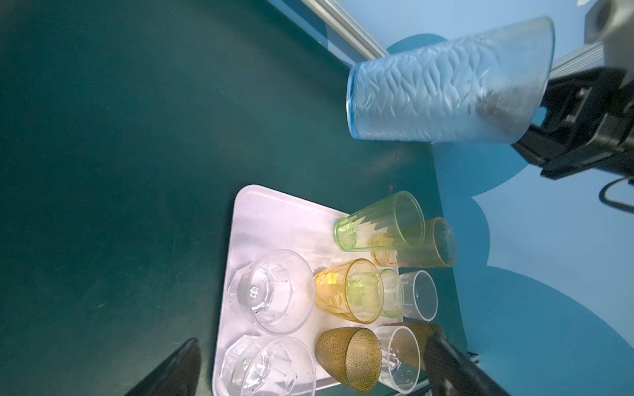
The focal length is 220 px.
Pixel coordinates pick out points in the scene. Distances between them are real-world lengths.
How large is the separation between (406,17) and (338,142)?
0.326 m

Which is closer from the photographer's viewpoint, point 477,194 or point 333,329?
point 333,329

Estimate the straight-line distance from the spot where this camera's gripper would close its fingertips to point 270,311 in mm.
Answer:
209

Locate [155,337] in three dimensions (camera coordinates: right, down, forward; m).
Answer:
(-0.164, 0.116, 0.231)

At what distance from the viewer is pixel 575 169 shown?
18.0 cm

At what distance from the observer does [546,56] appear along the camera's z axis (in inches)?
5.63

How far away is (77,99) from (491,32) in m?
0.385

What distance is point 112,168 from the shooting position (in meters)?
0.240

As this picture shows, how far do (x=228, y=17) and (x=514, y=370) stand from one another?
3.446ft

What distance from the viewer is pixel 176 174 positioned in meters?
0.276

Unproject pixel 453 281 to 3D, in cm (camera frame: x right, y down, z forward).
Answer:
(44.5, 18.8, 69.8)

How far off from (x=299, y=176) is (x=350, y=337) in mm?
251

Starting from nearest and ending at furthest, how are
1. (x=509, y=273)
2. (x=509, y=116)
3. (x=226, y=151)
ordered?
(x=509, y=116)
(x=226, y=151)
(x=509, y=273)

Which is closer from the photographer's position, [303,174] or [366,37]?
[303,174]

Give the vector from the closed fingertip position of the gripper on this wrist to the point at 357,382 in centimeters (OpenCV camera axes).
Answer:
(6.0, 15.1, 19.7)

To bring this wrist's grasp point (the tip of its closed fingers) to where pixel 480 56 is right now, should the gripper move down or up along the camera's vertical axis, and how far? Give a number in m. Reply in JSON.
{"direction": "up", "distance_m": 0.159}

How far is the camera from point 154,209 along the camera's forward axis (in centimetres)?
25.5

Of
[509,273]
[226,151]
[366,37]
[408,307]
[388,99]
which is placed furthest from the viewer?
[509,273]

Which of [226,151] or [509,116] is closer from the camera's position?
[509,116]

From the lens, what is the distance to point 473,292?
711 mm

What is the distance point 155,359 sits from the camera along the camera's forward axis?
0.228 m

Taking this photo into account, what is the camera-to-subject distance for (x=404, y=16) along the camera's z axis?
1.687 ft

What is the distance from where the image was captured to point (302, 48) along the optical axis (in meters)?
0.484

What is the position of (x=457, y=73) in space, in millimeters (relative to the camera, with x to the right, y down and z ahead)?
(108, -101, 166)

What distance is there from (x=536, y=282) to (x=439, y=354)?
791 mm

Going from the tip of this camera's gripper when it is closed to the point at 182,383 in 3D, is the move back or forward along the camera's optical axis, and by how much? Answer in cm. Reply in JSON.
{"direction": "back", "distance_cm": 1.8}

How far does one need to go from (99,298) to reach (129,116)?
18.9cm
